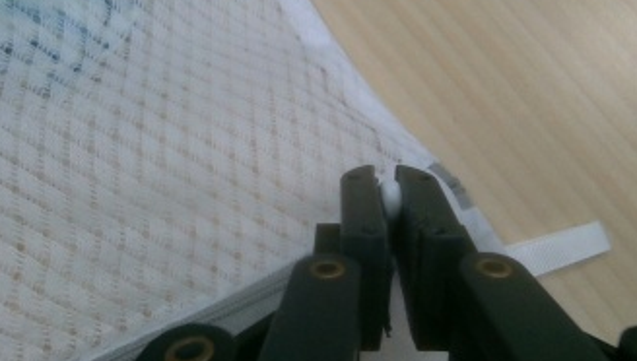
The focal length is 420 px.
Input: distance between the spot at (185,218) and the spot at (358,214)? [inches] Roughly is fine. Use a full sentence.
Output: The vector from the spot at (185,218) to the spot at (358,214) has a length of 3 inches.
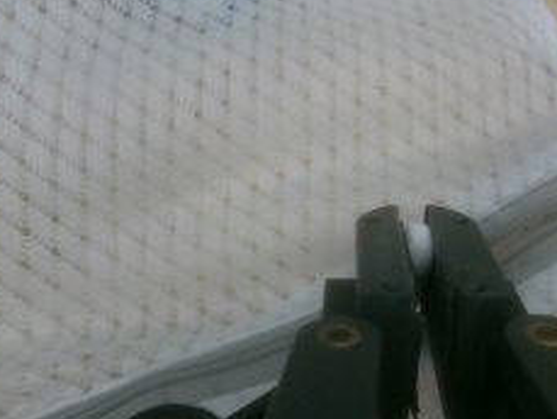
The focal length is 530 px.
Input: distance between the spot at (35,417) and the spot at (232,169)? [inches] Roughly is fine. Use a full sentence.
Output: The vector from the spot at (35,417) to the spot at (232,169) has a length of 3 inches.
